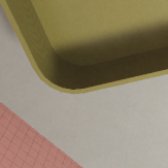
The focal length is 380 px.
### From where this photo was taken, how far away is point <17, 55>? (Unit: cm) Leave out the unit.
52.9

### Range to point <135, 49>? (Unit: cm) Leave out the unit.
48.7

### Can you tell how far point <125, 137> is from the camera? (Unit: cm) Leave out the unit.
57.2

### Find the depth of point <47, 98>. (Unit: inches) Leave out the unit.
22.0

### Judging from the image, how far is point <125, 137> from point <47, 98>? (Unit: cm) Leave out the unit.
12.7

